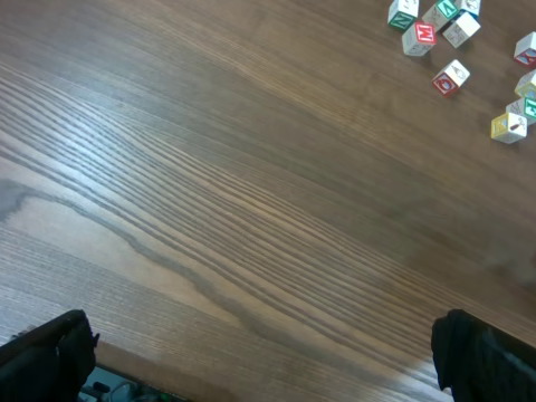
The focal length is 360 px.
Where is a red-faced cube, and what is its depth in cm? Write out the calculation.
Pixel: (418, 37)
Endpoints: (402, 39), (436, 39)
Span in pixels = 436 − 402 = 34 px
Real span ≈ 4.3 cm
Depth = focal length × real span ÷ span in pixels = 360 × 4.3 ÷ 34 = 45.5 cm
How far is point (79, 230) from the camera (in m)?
0.378
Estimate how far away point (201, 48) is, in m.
0.446
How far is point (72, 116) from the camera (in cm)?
39.9
